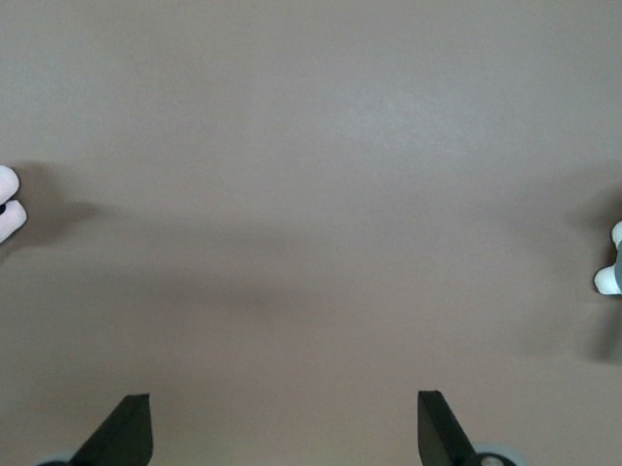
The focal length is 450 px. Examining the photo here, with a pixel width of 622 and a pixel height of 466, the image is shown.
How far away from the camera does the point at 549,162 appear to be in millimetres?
629

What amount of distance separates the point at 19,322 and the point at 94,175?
0.856 feet

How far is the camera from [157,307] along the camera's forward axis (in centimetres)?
68.1

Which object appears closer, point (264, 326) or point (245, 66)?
point (245, 66)

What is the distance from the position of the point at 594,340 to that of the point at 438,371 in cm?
23.5

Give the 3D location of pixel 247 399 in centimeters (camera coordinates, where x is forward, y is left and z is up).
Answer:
(69.8, 9.8, -25.8)

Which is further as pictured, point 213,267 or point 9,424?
point 9,424

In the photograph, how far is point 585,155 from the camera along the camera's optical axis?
0.626 m

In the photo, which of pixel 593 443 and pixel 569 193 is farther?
pixel 593 443

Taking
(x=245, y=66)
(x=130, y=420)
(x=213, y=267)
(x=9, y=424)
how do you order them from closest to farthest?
(x=130, y=420) → (x=245, y=66) → (x=213, y=267) → (x=9, y=424)

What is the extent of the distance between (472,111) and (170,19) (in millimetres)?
434

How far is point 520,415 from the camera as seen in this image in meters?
0.685

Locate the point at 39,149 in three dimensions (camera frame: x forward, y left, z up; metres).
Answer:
(0.652, 0.391, 0.121)

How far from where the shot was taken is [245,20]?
0.616 m

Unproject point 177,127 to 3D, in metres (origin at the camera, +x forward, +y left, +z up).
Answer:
(0.640, 0.188, 0.149)

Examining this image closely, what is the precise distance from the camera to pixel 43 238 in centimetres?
67.1

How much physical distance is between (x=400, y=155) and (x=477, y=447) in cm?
46.7

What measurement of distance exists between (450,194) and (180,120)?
1.295 feet

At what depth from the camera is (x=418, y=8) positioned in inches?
23.86

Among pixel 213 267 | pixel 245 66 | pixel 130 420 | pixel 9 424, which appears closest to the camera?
pixel 130 420

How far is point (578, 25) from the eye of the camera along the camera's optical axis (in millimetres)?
601

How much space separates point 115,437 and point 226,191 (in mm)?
546

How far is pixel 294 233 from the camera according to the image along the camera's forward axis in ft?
2.156
